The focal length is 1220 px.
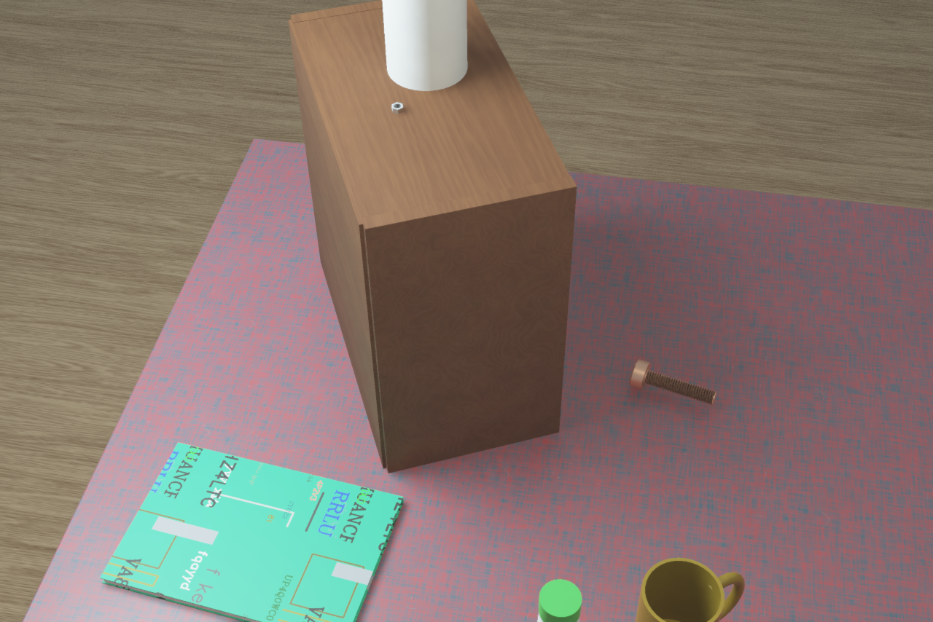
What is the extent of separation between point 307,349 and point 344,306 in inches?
4.06

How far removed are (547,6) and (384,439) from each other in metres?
2.188

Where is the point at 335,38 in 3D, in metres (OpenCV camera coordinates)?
(-0.126, -0.262, 1.169)

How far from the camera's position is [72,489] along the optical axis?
6.907 feet

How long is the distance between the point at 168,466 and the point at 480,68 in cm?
49.9

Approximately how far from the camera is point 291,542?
115.1 centimetres

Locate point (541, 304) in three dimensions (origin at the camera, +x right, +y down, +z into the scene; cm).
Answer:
(6.8, -0.6, 110.4)

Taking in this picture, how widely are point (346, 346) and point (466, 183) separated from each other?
36.9cm

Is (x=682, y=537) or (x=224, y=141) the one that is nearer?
(x=682, y=537)

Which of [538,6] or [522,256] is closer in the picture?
[522,256]

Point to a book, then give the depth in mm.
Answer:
[254,540], 1153 mm

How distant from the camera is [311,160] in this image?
1.267 m

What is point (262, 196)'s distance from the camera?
151.3 centimetres

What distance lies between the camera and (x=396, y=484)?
47.54 inches

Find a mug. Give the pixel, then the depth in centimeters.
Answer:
[686, 593], 106.0 centimeters

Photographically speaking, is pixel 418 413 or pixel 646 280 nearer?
pixel 418 413

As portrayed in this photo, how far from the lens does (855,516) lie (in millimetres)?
1176

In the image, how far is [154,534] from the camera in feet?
3.800

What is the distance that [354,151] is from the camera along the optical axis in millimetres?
1049
